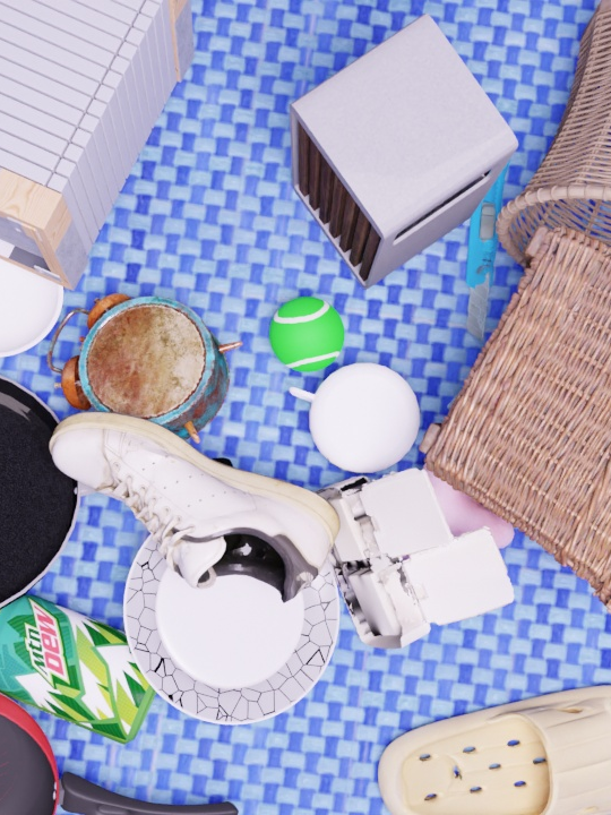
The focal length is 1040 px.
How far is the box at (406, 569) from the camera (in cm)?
84.6
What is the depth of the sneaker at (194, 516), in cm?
82.0
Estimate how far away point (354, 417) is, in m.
0.861
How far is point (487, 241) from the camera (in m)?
0.929
